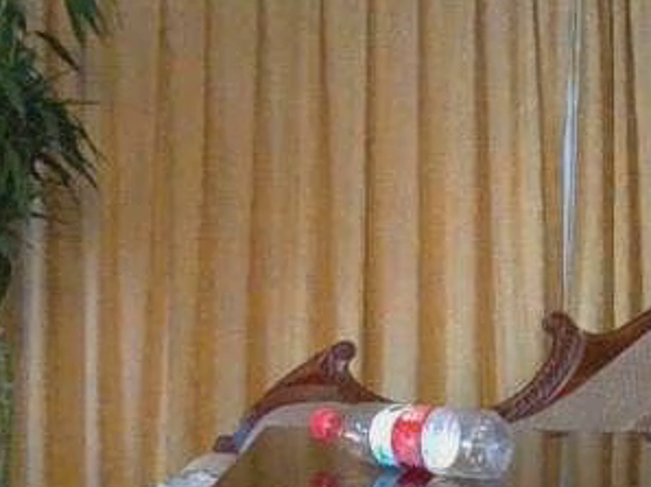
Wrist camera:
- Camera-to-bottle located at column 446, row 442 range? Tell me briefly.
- About 0.77 meters from the camera.
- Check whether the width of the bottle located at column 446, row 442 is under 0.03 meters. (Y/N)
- N
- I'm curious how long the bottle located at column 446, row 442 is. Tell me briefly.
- Around 0.20 meters, longest side.
